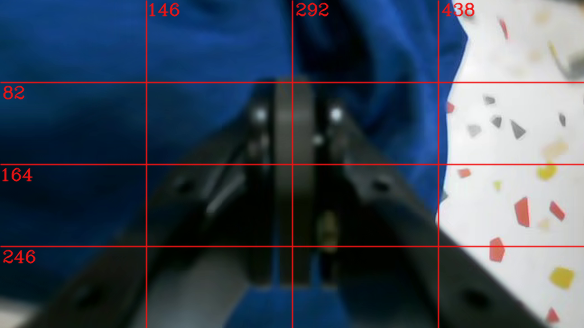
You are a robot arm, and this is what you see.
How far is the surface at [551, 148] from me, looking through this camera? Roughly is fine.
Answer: Maybe 24 cm.
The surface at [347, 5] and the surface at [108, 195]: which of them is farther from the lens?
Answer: The surface at [347, 5] is farther.
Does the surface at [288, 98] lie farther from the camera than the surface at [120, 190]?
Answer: no
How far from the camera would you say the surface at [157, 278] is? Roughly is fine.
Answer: I'd say 7 cm.
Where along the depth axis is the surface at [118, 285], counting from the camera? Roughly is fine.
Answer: That's 7 cm.
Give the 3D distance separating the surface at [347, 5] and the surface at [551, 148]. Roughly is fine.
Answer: Around 13 cm, point to point.
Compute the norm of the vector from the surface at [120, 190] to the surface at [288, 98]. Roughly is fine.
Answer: Approximately 9 cm.
